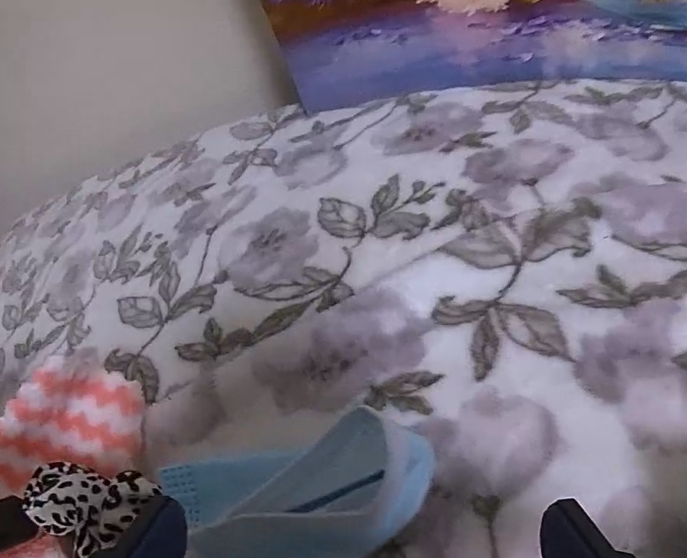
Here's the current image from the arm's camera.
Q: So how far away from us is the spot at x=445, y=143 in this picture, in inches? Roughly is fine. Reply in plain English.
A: Along the camera's viewing axis, the spot at x=445, y=143 is 12in out.
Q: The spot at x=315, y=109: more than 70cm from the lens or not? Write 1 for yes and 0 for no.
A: 0
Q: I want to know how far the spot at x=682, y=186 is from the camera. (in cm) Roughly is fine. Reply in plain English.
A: Relative to the camera, the spot at x=682, y=186 sits at a depth of 20cm.
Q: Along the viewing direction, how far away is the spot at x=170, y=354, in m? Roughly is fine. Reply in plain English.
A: The camera sees the spot at x=170, y=354 at a depth of 0.26m.
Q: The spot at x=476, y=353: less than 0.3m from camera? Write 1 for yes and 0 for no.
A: 1
